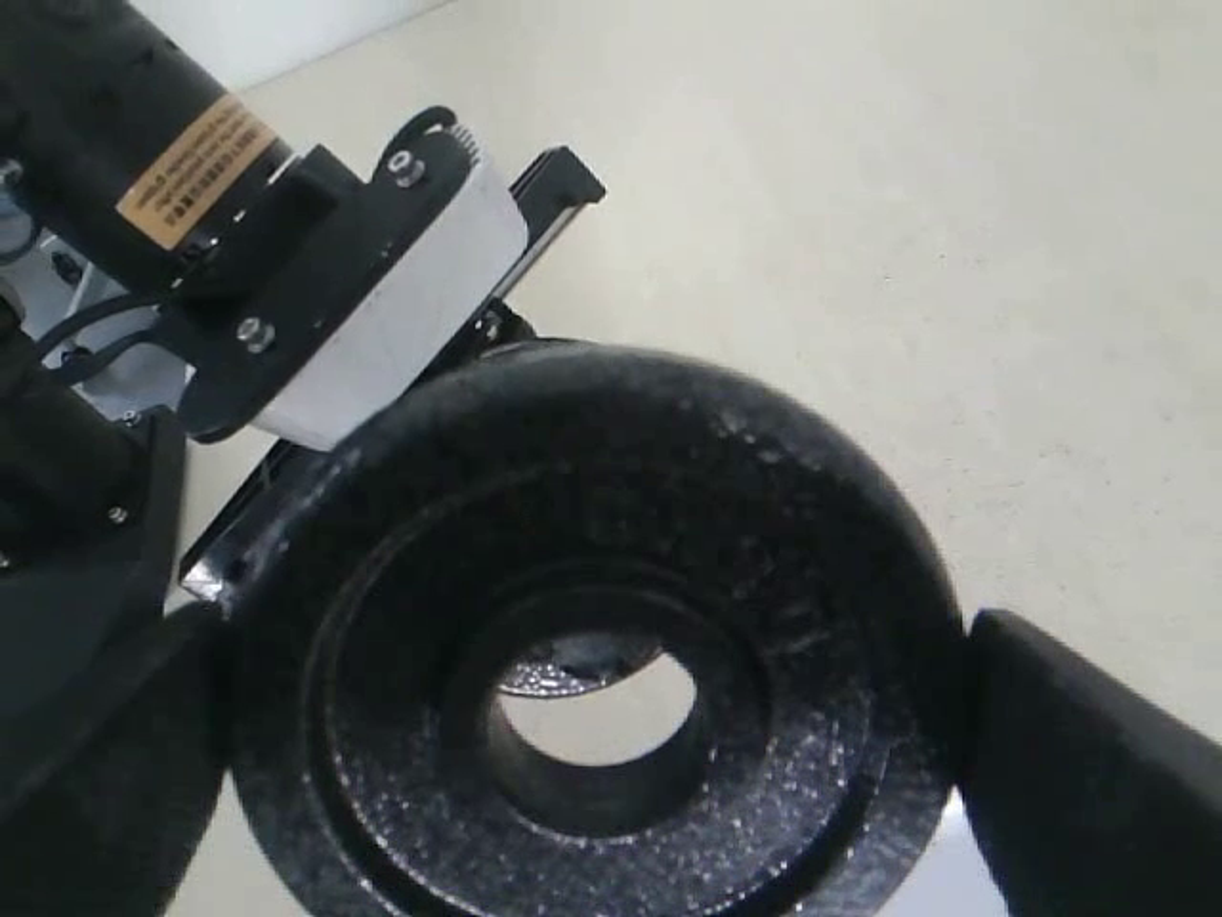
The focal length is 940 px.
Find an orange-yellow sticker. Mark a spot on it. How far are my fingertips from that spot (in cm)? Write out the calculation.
Where the fingertips would meet: at (603, 669), depth ≈ 12.0 cm
Orange-yellow sticker: at (167, 201), depth ≈ 19.8 cm
Forward = object depth - fingertip depth = 19.8 - 12.0 = 7.8 cm
Right of the fingertips ≈ -9.1 cm
Down from the fingertips ≈ -7.7 cm
Distance = √(forward² + right² + down²) = √(7.8² + (-9.1)² + (-7.7)²) = 14.2 cm
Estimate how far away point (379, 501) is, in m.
0.090
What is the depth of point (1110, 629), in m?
0.356
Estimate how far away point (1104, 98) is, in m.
0.531
